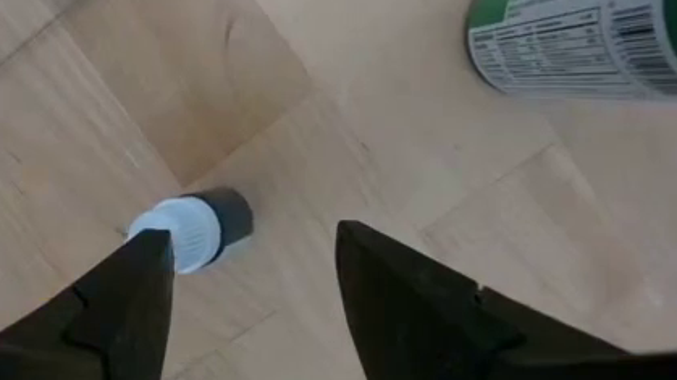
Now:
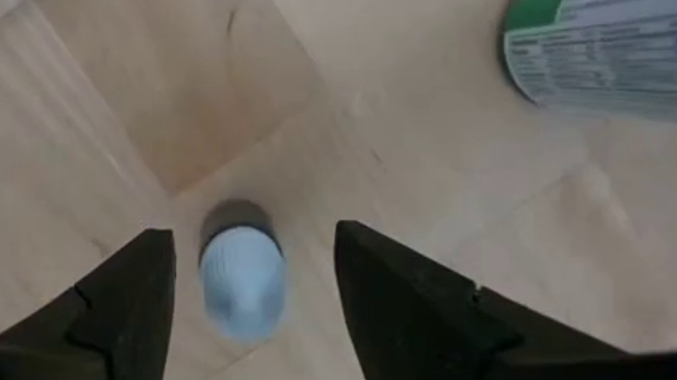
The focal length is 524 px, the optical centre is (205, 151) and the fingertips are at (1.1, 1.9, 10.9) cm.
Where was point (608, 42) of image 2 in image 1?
[541, 35]
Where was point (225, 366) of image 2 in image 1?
[235, 336]
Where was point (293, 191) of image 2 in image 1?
[290, 177]
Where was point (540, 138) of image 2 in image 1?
[508, 122]
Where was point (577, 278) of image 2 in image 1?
[550, 245]
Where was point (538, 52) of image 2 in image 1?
[494, 46]
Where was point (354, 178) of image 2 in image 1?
[344, 164]
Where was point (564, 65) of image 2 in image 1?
[514, 56]
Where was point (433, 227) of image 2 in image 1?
[417, 203]
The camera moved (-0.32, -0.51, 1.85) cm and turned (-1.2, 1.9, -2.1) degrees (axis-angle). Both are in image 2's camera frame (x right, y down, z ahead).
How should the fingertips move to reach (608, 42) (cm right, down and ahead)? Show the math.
Match in image 1: (541, 35)
Lens distortion: small
Corrected for the turn = (541, 35) rotated by (1.2, -1.9, 2.1) degrees = (523, 38)
Shift in x = 523 − 608 = -85 px
Pixels from centre = 523 − 205 = 318 px
Depth = (focal length × move right − pixels from centre × move ahead) / shift = (524 × (-0.32) − 318 × 1.85) / (-85) = (-167.68 − 588.3) / (-85) = -755.98 / (-85) = 8.9 cm
Right of the camera = (x − centre x) × depth / focal length = (608 − 205) × 8.9 / 524 = 6.8 cm
Down from the camera = (y − centre y) × depth / focal length = (42 − 151) × 8.9 / 524 = -1.9 cm
Offset = (right, down, depth) − fingertips = (6.8, -1.9, 8.9) − (1.1, 1.9, 10.9) = (5.7, -3.8, -2.0) cm
Between the fingers? no
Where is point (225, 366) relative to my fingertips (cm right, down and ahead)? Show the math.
Match in image 1: (235, 336)
Lens distortion: small
Corrected for the turn = (235, 336) rotated by (1.2, -1.9, 2.1) degrees = (211, 324)
Shift in y = 324 − 366 = -42 px
Pixels from centre = 324 − 151 = 173 px
Depth = (focal length × move down − pixels from centre × move ahead) / shift = (524 × (-0.51) − 173 × 1.85) / (-42) = (-267.24 − 320.05) / (-42) = -587.29 / (-42) = 14.0 cm
Right of the camera = (x − centre x) × depth / focal length = (225 − 205) × 14.0 / 524 = 0.5 cm
Down from the camera = (y − centre y) × depth / focal length = (366 − 151) × 14.0 / 524 = 5.7 cm
Offset = (right, down, depth) − fingertips = (0.5, 5.7, 14.0) − (1.1, 1.9, 10.9) = (-0.6, 3.8, 3.1) cm
Between the fingers? no
